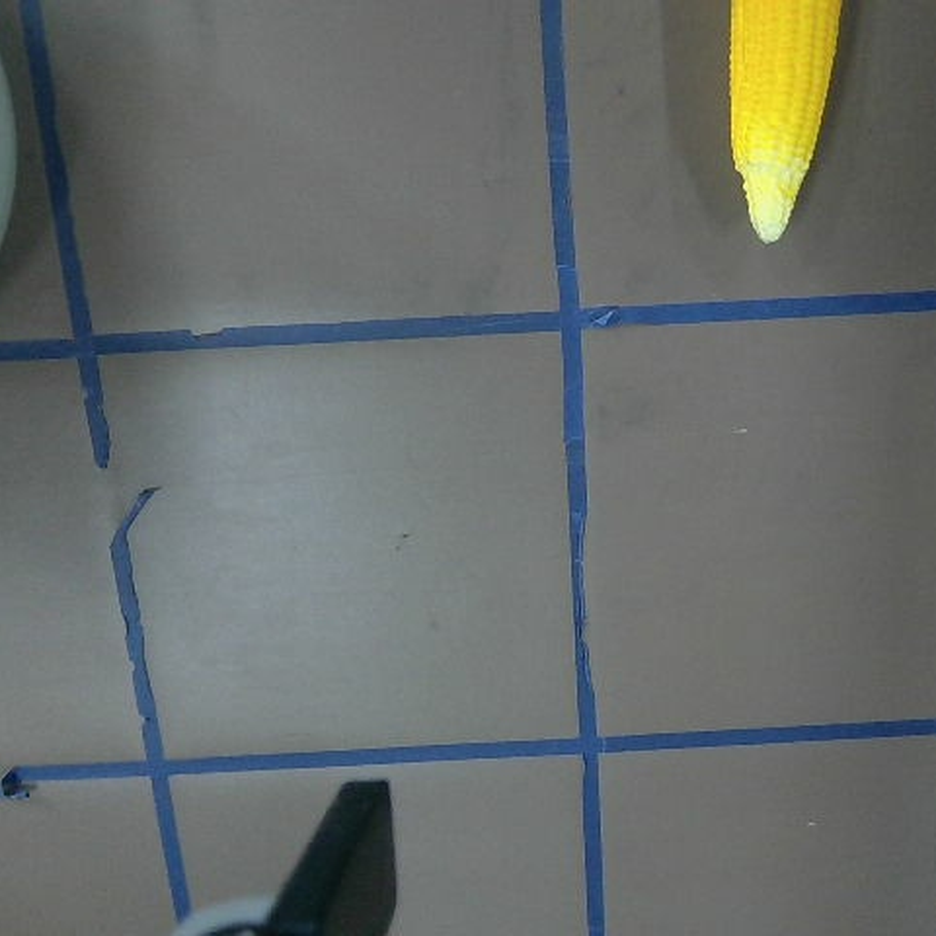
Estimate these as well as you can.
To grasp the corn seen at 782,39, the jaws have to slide right.
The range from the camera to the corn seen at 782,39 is 390 mm.
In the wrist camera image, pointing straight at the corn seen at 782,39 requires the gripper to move up.
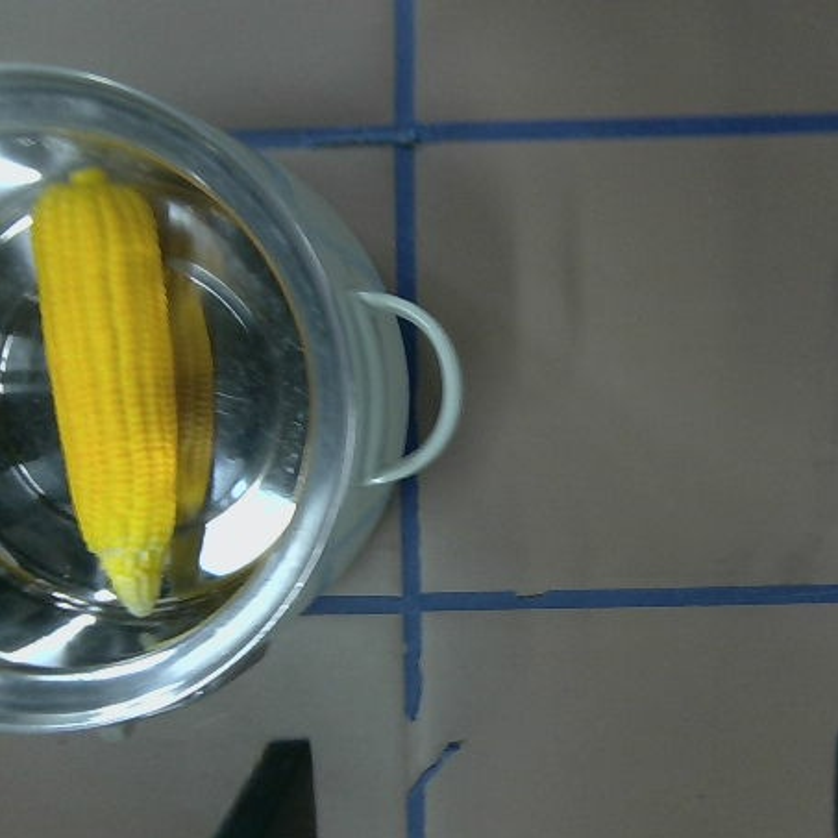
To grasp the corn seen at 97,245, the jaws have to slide left.
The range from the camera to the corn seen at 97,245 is 341 mm.
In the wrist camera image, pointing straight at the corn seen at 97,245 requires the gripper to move up.
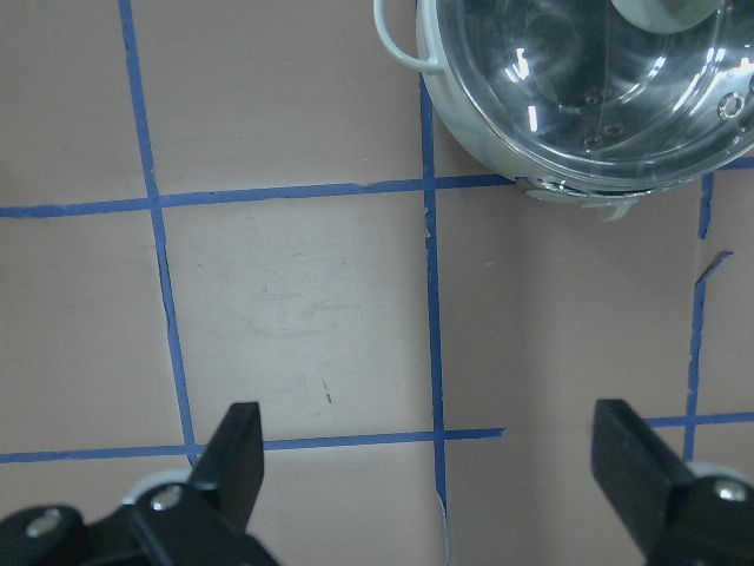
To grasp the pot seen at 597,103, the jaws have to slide right.
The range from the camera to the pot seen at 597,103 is 415 mm.
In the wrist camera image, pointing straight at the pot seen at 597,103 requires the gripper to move up.
